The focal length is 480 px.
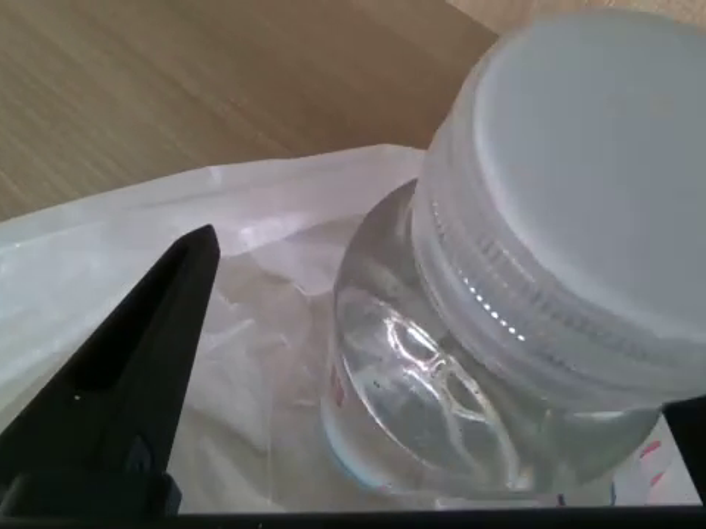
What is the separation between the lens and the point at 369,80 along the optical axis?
0.260 m

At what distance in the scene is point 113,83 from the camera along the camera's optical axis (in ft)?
0.808

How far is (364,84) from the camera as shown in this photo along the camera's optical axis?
0.847ft

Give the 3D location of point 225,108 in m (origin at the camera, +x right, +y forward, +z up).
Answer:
(-0.064, 0.244, 0.080)

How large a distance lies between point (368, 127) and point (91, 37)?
0.515 feet

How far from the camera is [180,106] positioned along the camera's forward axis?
242 mm

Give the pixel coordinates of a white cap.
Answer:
(603, 191)

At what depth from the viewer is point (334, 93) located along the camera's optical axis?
25.4 cm

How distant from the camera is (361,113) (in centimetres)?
25.0

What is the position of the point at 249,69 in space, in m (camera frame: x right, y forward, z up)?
(-0.055, 0.257, 0.104)

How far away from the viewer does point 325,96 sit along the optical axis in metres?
0.253

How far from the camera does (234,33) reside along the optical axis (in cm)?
26.8
